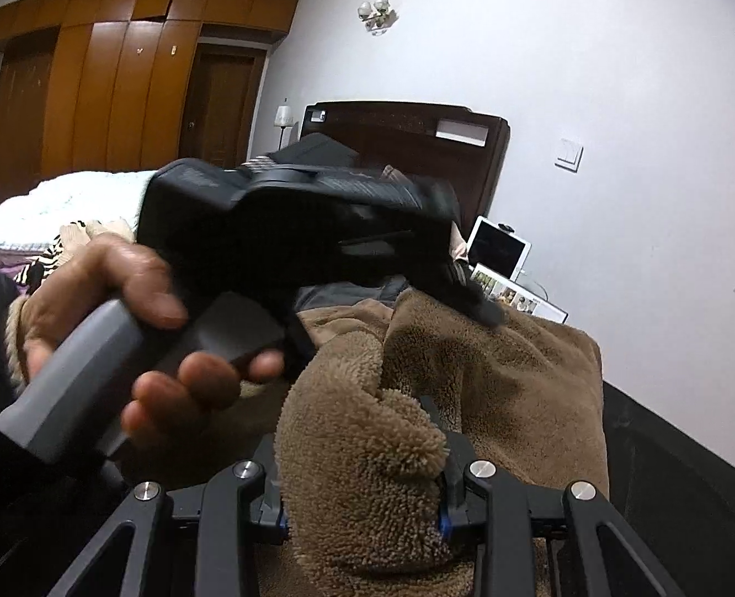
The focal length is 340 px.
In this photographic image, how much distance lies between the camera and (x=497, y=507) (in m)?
0.064

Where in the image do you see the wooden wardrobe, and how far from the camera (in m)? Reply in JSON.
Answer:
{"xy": [128, 83], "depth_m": 2.082}

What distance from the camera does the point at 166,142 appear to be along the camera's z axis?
8.556ft

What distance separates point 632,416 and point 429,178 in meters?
1.193

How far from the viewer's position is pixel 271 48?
306.5cm

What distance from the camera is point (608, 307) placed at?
2.666 feet

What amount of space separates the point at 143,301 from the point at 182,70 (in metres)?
3.548

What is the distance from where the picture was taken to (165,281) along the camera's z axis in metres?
0.113

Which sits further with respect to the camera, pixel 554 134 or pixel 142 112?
pixel 142 112

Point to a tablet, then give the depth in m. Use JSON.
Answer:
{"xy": [500, 254], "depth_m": 0.933}

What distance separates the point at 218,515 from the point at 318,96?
261.6 cm

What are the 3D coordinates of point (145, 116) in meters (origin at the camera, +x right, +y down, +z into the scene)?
(-2.070, -1.746, 2.353)

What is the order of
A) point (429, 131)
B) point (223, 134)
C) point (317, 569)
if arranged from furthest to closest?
point (223, 134), point (429, 131), point (317, 569)

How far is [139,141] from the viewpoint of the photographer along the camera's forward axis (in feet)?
7.977

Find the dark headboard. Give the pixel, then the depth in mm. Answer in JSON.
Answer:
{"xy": [415, 149], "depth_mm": 1383}

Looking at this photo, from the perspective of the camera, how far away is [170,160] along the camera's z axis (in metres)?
2.713

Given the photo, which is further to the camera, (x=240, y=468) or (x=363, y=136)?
(x=363, y=136)

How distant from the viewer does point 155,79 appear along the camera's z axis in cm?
222.9

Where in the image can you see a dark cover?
(680, 458)

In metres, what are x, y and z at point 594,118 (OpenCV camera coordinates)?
(0.695, -0.566, 0.765)

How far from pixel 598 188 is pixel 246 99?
391.7 centimetres
